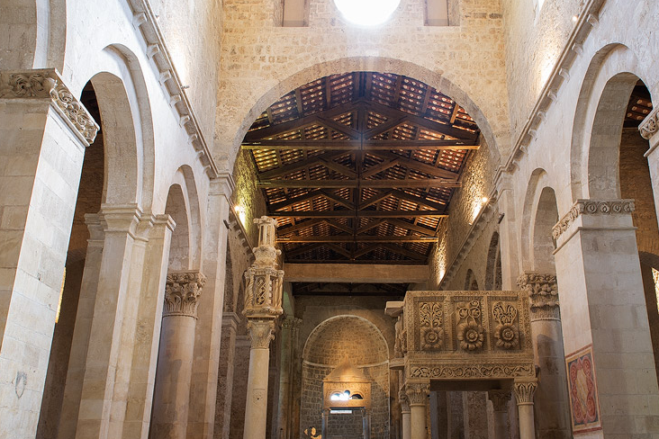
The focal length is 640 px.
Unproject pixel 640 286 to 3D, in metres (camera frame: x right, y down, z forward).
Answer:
(4.29, 0.93, 8.61)

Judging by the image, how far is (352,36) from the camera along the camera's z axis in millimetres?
14734

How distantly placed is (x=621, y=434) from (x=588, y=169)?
3.71 meters

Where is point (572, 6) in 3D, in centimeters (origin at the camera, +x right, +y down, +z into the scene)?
(380, -333, 992)

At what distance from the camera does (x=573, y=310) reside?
30.0 ft

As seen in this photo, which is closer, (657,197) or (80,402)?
(657,197)

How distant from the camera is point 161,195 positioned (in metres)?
10.4

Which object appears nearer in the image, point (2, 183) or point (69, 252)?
point (2, 183)

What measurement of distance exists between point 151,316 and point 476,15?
33.3ft

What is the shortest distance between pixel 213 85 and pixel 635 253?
920 cm

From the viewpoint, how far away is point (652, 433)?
26.0ft

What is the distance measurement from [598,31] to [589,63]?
455 millimetres

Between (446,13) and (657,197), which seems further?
(446,13)

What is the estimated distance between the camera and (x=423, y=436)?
9.54 m

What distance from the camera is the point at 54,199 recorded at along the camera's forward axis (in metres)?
6.34

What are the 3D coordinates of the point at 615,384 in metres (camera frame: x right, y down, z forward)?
(3.75, 2.17, 8.16)

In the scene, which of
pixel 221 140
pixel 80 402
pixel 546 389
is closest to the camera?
pixel 80 402

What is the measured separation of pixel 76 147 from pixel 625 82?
7030 mm

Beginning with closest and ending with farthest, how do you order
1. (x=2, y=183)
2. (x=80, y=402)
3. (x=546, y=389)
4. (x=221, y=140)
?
(x=2, y=183), (x=80, y=402), (x=546, y=389), (x=221, y=140)

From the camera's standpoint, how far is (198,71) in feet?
41.5

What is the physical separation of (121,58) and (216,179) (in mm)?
4999

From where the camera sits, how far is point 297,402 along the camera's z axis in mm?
28261

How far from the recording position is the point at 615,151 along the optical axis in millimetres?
9119
